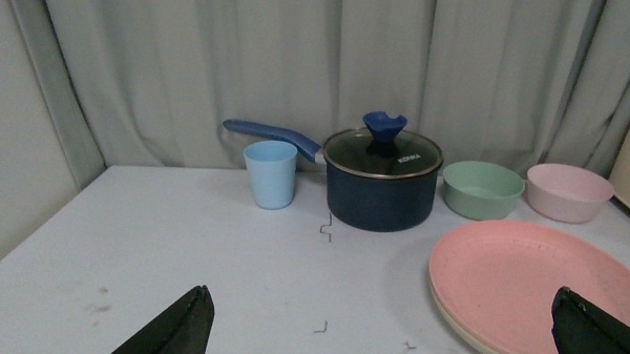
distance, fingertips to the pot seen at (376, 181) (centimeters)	44
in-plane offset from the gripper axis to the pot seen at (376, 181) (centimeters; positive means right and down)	(4, 17)
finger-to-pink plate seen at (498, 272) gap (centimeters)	43
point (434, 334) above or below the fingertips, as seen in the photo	below
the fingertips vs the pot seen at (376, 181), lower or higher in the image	lower
